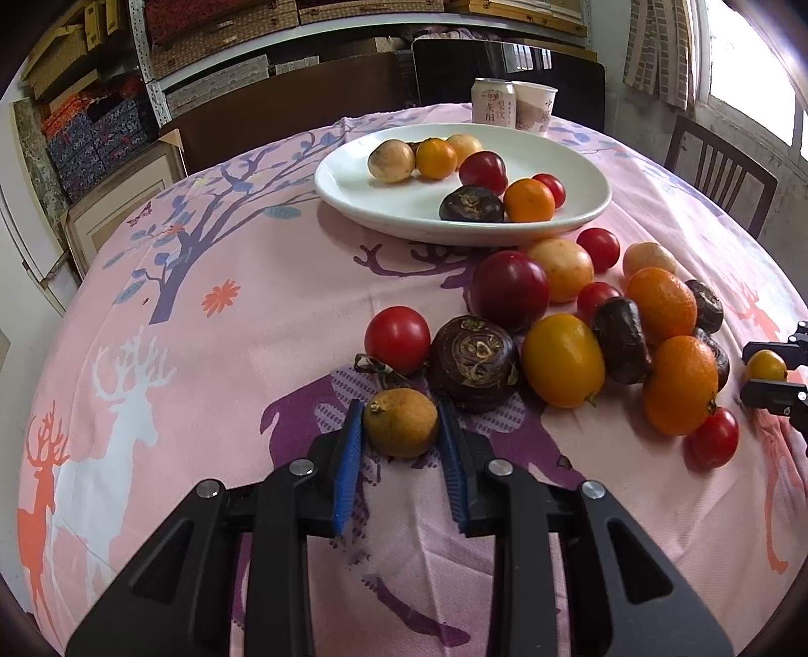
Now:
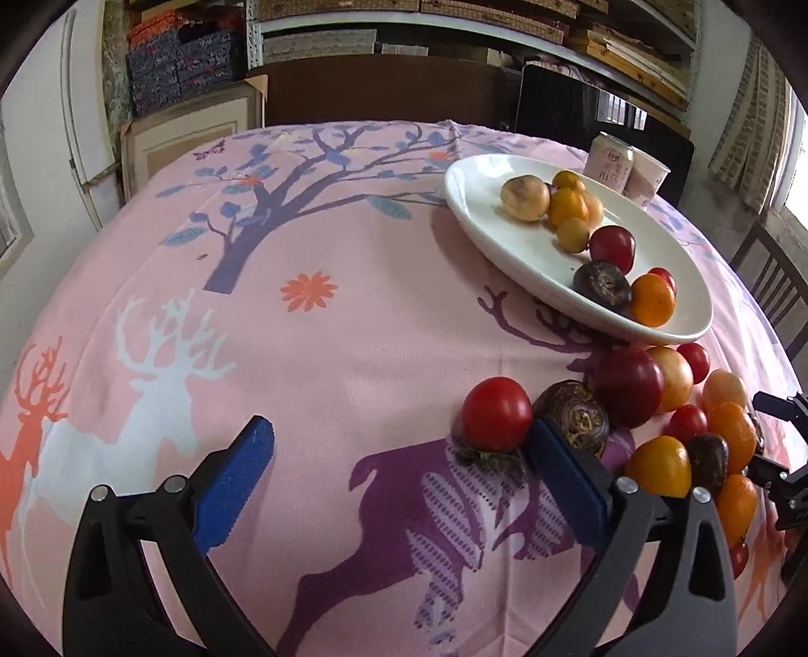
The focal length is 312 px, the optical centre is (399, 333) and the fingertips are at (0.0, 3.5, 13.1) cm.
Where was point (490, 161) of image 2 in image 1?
[359, 143]
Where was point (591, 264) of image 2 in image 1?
[453, 192]
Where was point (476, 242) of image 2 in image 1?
[346, 214]
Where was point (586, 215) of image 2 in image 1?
[453, 156]
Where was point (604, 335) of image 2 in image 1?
[484, 249]
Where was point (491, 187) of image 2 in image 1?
[362, 164]
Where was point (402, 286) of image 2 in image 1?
[289, 269]
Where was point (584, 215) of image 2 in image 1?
[451, 156]
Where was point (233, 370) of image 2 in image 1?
[175, 373]
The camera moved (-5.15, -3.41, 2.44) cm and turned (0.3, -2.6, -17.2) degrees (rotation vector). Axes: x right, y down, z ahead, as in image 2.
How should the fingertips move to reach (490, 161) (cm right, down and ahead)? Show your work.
In image 1: (359, 143)
Lens distortion: too large to triangulate
Estimated depth ≈ 26.8 cm
Right of the camera ≈ 9.1 cm
Down from the camera ≈ -17.2 cm
From the fingertips = (right, down, depth) - fingertips = (9.1, -17.2, 26.8) - (0.0, 3.5, 13.1) = (9.1, -20.7, 13.7) cm
Between the fingers? no
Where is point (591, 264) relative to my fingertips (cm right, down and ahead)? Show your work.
In image 1: (453, 192)
Lens distortion: too large to triangulate
Estimated depth ≈ 16.9 cm
Right of the camera ≈ 12.3 cm
Down from the camera ≈ -4.4 cm
From the fingertips = (right, down, depth) - fingertips = (12.3, -4.4, 16.9) - (0.0, 3.5, 13.1) = (12.3, -7.9, 3.8) cm
Between the fingers? no
